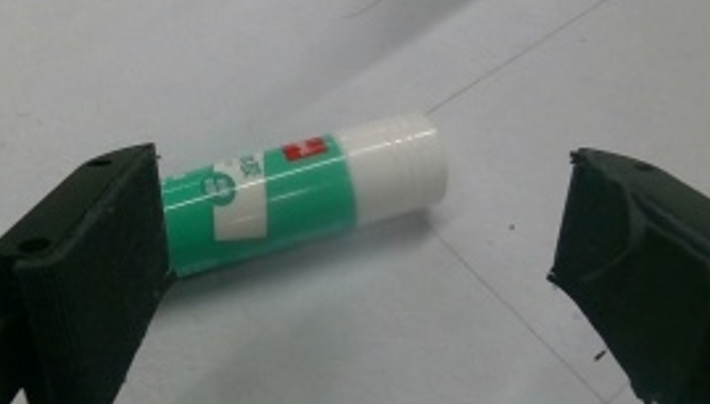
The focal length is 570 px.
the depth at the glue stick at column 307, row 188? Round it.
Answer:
14 centimeters
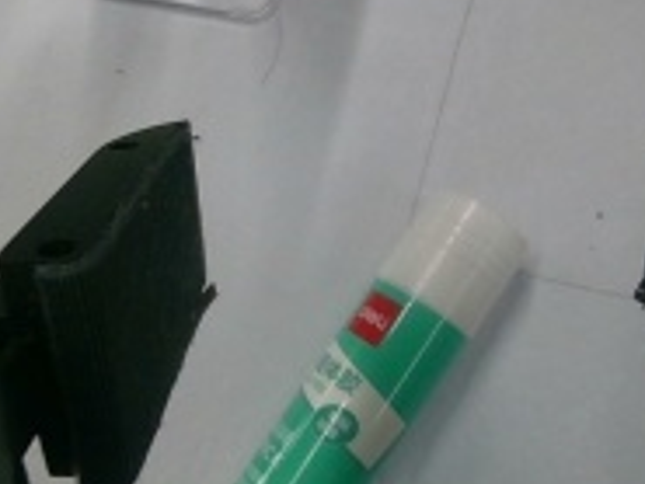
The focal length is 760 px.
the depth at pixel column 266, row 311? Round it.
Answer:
19 centimeters
